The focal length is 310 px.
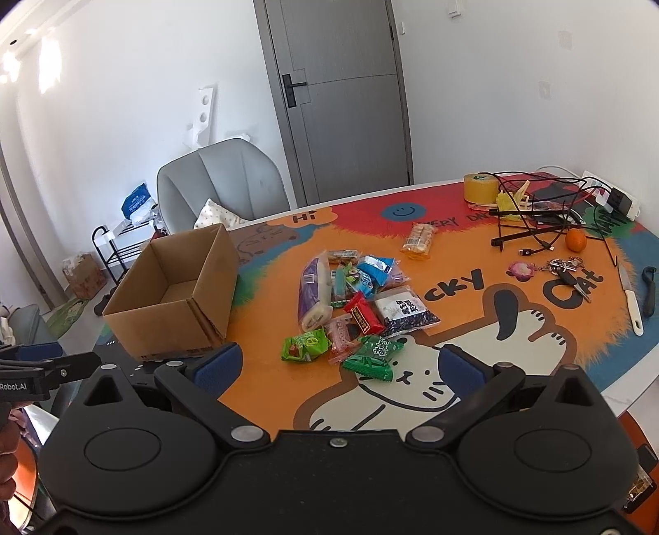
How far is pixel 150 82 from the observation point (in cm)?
149.2

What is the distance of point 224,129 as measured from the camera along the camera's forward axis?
70.78 inches

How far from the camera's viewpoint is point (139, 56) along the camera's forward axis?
135.9cm

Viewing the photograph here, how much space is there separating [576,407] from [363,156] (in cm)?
218.8

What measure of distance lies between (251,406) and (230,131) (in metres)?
1.958

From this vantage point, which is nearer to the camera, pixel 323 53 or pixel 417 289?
pixel 417 289

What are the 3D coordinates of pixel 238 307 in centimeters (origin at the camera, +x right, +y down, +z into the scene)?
(-15.6, 5.5, 45.9)

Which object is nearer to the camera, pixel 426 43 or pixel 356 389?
pixel 356 389

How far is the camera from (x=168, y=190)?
91.3 centimetres

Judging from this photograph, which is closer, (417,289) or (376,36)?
(417,289)

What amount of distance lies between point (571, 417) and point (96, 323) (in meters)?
2.479

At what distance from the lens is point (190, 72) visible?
5.027 ft

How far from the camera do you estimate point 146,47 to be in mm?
1336

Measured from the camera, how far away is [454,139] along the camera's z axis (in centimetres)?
139.0

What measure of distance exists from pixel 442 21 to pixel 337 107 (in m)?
0.958

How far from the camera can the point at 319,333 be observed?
1.167 ft

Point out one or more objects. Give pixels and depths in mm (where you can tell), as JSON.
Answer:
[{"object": "yellow tape roll", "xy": [480, 187], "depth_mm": 592}, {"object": "lone biscuit pack", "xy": [419, 241], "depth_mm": 482}, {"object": "purple roll", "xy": [312, 292], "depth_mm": 396}, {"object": "red packet", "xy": [365, 315], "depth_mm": 368}, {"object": "knife", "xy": [632, 296]}, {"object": "wire rack", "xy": [535, 210]}]

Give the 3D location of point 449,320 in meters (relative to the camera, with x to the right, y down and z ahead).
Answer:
(0.139, 0.062, 0.368)
